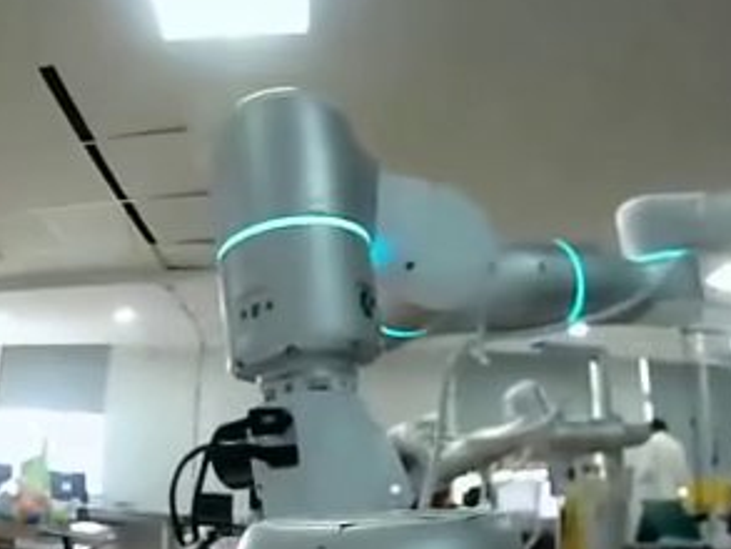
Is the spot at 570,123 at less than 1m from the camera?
No

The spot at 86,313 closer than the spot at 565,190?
No

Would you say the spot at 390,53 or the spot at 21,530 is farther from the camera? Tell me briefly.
It would be the spot at 390,53.

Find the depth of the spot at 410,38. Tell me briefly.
I'd say 2.02m.

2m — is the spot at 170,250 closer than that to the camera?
No

